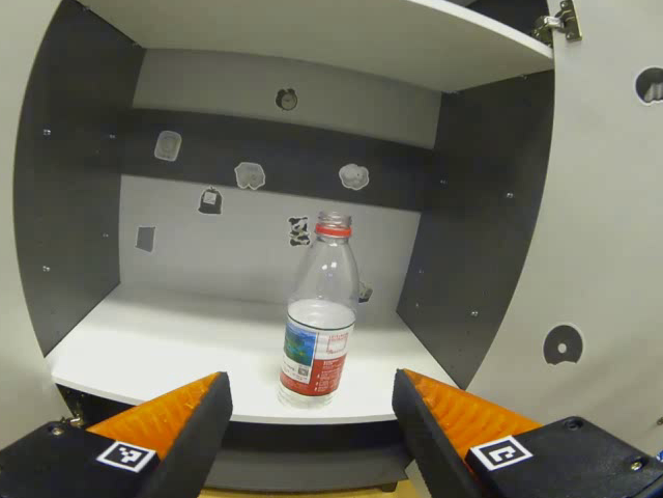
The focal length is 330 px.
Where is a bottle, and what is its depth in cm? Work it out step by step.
Position in the image: (322, 301)
Opposite edges: (288, 305), (355, 315)
Size in the image = sqrt((355 - 288)^2 + (315 - 305)^2) = 68 px
Physical size: about 5.7 cm
Depth = focal length * physical size / size in the image = 330 * 5.7 / 68 = 27.7 cm
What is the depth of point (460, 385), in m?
0.338
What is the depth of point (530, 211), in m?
0.281
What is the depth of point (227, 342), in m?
0.398
